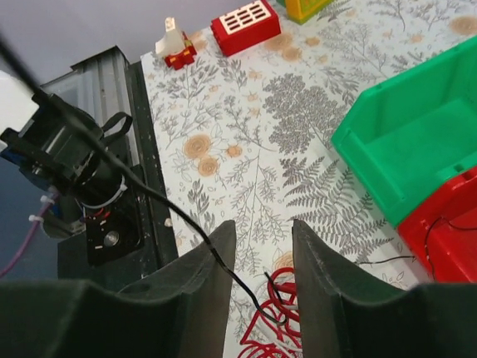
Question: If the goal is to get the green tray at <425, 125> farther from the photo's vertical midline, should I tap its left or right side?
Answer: left

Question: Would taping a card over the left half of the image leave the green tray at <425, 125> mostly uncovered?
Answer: yes

